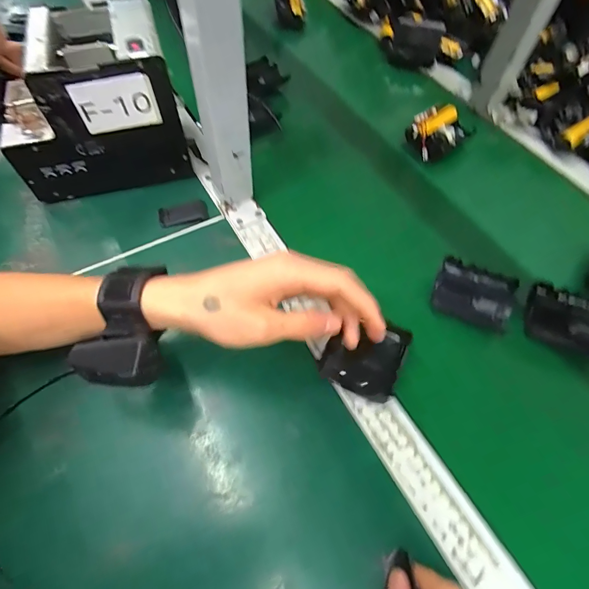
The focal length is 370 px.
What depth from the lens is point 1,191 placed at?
44.6cm

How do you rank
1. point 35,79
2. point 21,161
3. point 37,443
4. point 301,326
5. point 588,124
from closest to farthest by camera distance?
1. point 301,326
2. point 37,443
3. point 35,79
4. point 21,161
5. point 588,124

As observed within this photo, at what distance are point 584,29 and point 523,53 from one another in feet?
0.751

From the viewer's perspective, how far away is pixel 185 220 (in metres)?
0.435

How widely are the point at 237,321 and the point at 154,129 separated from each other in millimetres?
274

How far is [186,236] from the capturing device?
0.434 meters

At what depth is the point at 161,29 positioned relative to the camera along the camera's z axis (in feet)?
2.254

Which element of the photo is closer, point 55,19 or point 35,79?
point 35,79

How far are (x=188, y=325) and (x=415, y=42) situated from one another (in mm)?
631

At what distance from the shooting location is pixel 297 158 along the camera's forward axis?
1.848 ft

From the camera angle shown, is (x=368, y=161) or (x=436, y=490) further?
(x=368, y=161)

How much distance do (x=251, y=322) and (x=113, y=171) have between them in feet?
1.002

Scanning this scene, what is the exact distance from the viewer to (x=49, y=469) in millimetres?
296

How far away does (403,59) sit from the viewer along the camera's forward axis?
0.634 meters

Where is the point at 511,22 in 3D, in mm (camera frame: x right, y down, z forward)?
(287, -361, 492)

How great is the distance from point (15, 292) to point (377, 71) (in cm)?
87.5

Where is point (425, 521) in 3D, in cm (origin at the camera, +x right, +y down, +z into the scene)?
(10.4, 18.0, 29.4)

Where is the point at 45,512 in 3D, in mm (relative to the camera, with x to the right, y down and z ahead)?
(-190, 167, 284)

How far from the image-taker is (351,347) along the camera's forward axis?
29.5 cm

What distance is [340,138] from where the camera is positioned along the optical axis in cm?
54.8

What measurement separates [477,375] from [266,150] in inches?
17.18

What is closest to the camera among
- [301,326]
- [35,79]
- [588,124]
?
[301,326]

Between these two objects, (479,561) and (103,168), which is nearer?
(479,561)
